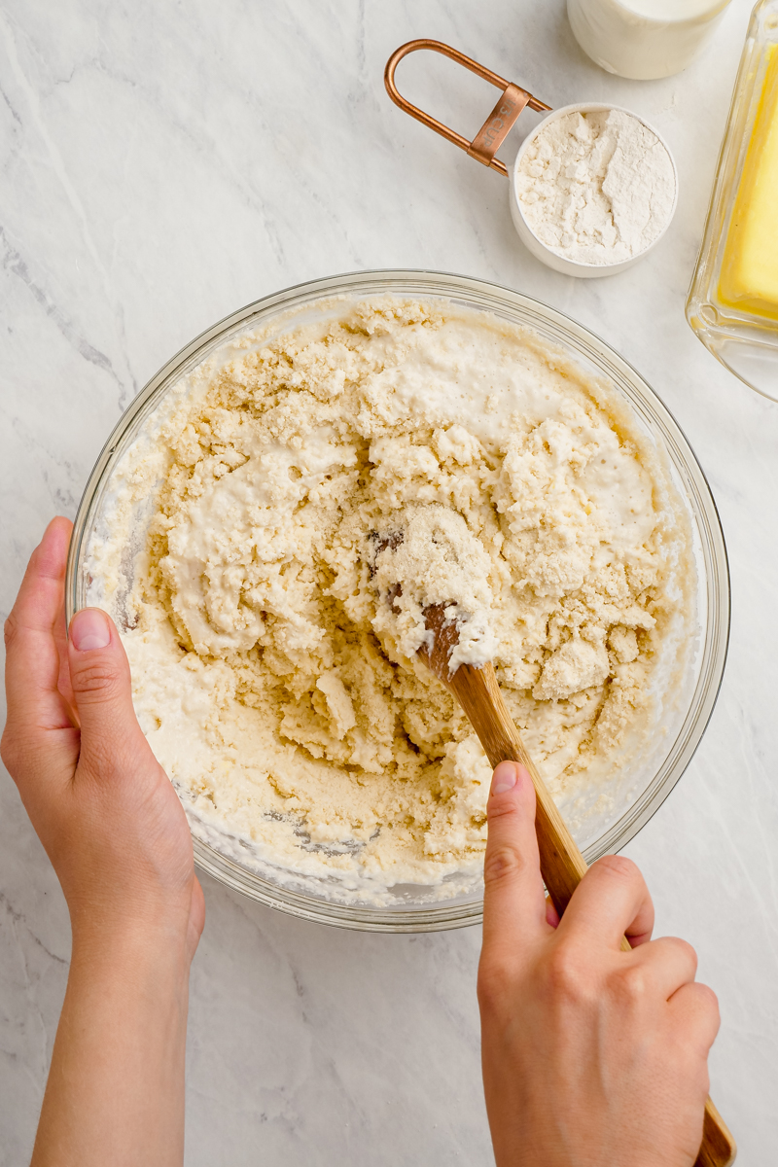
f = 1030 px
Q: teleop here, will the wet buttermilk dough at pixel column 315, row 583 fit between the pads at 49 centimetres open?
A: yep
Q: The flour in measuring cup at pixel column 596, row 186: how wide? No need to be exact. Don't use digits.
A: seven centimetres
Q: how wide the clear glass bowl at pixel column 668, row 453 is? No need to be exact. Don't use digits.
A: twenty-five centimetres
